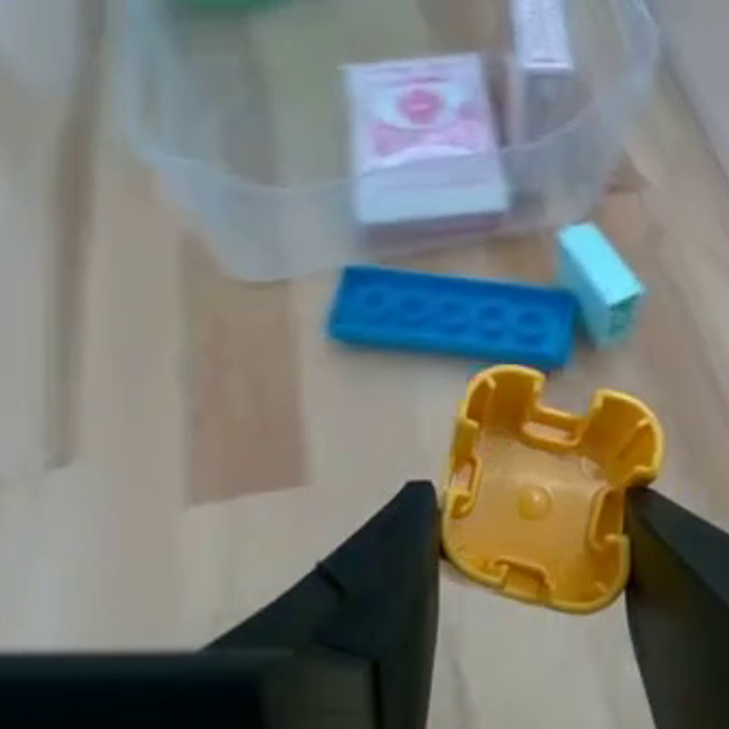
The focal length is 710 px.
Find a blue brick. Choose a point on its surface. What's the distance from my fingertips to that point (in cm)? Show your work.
Where the fingertips would meet: pixel (534, 512), depth ≈ 10.9 cm
Blue brick: pixel (493, 322), depth ≈ 29.1 cm
Forward = object depth - fingertip depth = 29.1 - 10.9 = 18.2 cm
Right of the fingertips ≈ 0.1 cm
Down from the fingertips ≈ -4.8 cm
Straight-line distance = √(forward² + right² + down²) = √(18.2² + 0.1² + (-4.8)²) = 18.8 cm
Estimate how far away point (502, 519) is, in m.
0.11
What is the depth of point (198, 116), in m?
0.36
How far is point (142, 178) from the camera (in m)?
0.34
